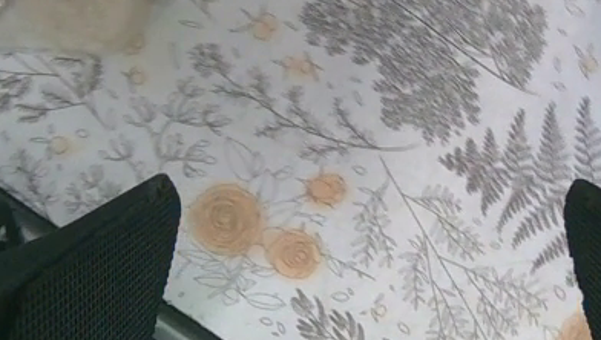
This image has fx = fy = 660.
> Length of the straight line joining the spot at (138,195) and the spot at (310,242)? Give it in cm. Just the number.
23.4
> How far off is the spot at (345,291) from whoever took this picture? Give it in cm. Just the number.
36.8
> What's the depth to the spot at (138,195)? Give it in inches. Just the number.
5.4
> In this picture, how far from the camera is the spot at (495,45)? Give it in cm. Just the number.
34.6
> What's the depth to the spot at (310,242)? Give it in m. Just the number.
0.366
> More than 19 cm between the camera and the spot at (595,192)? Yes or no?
No.
